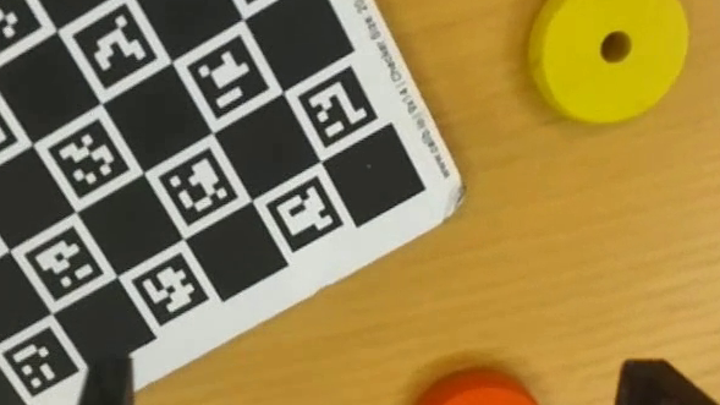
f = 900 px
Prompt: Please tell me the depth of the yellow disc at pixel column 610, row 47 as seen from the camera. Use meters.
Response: Around 0.236 meters

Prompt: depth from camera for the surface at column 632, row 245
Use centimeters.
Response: Around 25.8 centimeters

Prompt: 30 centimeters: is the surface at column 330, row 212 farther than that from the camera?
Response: Nope

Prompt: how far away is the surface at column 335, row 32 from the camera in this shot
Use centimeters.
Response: Around 22.3 centimeters

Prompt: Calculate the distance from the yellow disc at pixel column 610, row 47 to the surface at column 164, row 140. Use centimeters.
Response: Around 11.2 centimeters

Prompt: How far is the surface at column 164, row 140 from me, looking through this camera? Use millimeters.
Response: Around 220 millimeters

